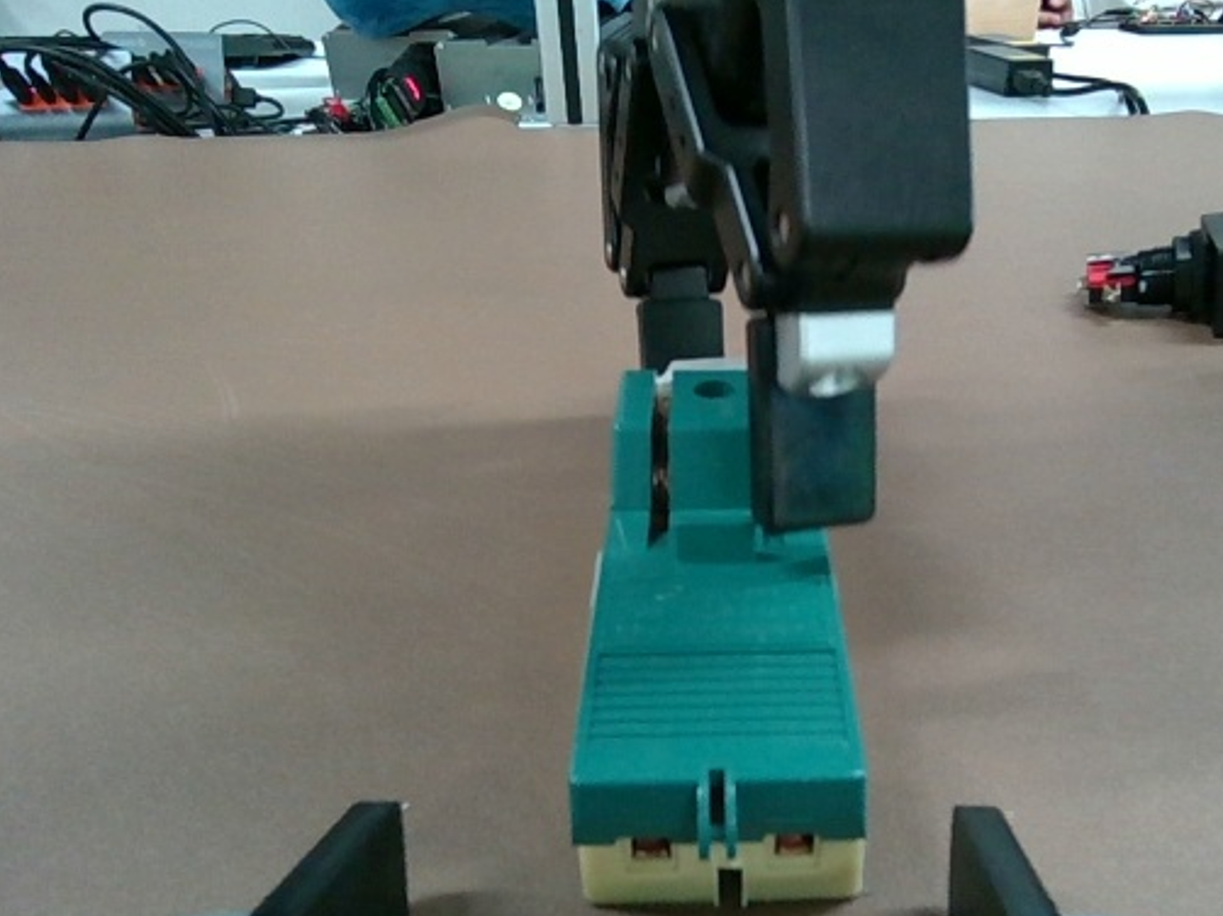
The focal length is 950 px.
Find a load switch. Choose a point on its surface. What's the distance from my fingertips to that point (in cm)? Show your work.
Where the fingertips would meet: at (679, 864), depth ≈ 16.4 cm
Load switch: at (719, 717), depth ≈ 14.3 cm
Ahead = object depth - fingertip depth = 14.3 - 16.4 = -2.1 cm
Right of the fingertips ≈ 0.8 cm
Down from the fingertips ≈ -3.0 cm
Distance = √(ahead² + right² + down²) = √((-2.1)² + 0.8² + (-3.0)²) = 3.7 cm
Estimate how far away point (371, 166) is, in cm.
58.5
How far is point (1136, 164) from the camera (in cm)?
58.0
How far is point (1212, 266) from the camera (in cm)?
34.2
